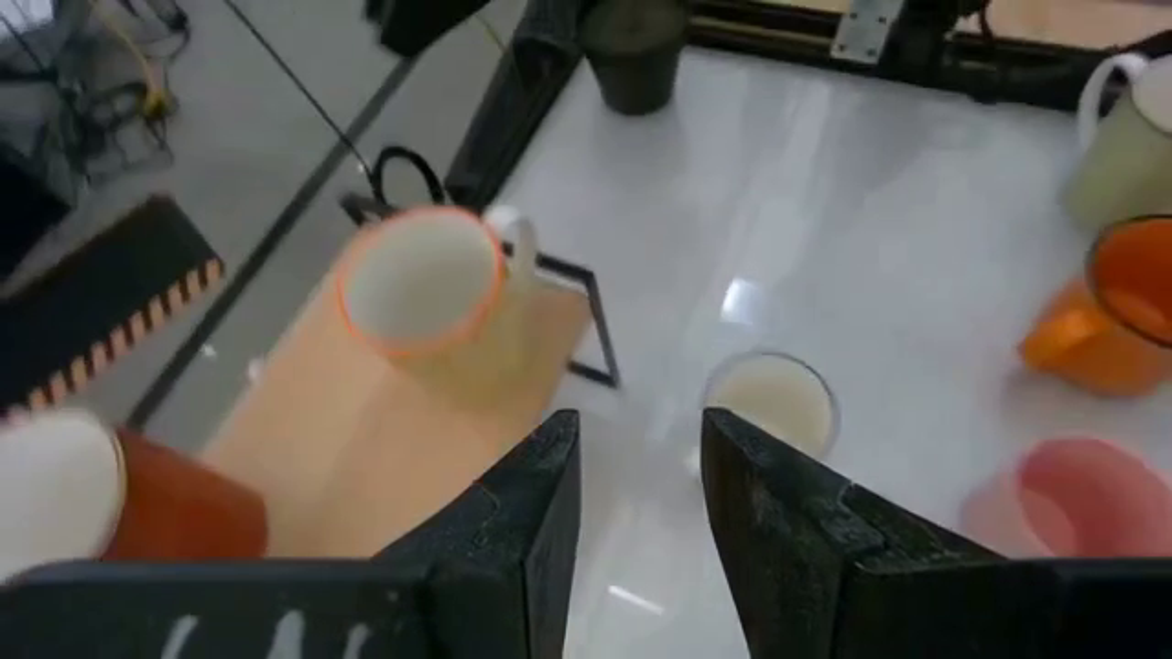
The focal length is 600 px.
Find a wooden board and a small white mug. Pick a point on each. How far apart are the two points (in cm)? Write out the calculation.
Wooden board: at (348, 431), depth ≈ 37.6 cm
Small white mug: at (773, 398), depth ≈ 39.5 cm
Gap in the image plane ≈ 27.6 cm
Depth gap = 39.5 - 37.6 = 1.9 cm
Distance = sqrt(gap in the image plane^2 + depth gap^2) = sqrt(27.6^2 + 1.9^2) = 27.7 cm
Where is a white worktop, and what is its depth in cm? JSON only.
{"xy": [879, 218], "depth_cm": 56.1}
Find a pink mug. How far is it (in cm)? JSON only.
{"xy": [1075, 507], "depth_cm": 40.7}
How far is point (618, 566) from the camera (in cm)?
45.8
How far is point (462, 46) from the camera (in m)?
2.087
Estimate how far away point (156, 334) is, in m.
1.709
